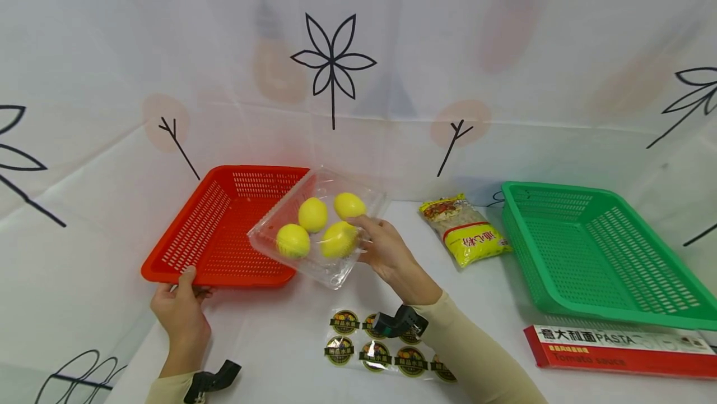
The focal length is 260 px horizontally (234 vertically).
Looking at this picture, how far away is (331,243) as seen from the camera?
1.444ft

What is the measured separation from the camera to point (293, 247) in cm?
42.6

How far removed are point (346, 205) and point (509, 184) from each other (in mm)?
409

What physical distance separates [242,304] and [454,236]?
472 mm

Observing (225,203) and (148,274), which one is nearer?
(148,274)

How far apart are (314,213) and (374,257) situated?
5.61 inches

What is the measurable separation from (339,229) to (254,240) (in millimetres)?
139

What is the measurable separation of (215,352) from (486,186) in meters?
0.701

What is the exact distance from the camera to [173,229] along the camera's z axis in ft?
1.716

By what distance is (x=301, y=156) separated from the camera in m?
0.632

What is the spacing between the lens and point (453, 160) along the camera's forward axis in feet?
2.002

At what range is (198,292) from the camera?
469 mm

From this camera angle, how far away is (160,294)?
417mm

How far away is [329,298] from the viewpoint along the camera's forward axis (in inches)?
20.61

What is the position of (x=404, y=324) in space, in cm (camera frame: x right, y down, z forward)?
(7.5, 18.1, 35.1)

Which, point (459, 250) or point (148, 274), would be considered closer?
point (148, 274)

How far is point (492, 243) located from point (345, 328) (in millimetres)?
374

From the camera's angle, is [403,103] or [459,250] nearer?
[403,103]

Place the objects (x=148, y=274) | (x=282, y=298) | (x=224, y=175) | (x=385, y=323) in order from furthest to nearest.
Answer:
(x=224, y=175), (x=282, y=298), (x=148, y=274), (x=385, y=323)

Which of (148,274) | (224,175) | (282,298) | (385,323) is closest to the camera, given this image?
(385,323)

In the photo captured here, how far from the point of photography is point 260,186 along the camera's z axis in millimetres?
718

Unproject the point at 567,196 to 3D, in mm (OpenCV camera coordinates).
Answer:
(514, -14, 618)

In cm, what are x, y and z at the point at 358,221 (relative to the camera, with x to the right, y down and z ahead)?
(1.4, 3.4, 40.5)
